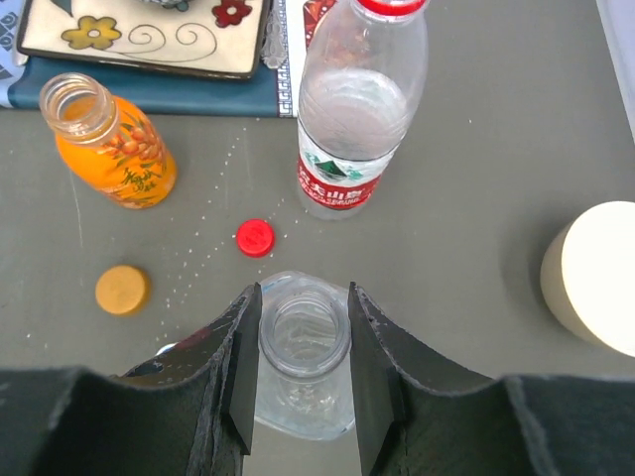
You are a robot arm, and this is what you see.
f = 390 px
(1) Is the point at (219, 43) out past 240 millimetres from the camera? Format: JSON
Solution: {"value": true}
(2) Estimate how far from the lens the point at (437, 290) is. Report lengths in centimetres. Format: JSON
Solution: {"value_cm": 33.3}
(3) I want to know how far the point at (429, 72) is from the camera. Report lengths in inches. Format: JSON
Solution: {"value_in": 15.3}
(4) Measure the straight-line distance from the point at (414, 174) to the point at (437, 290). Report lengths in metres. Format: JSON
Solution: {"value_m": 0.108}
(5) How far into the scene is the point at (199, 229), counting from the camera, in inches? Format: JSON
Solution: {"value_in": 13.0}
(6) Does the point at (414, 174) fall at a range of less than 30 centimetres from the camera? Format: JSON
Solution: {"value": false}
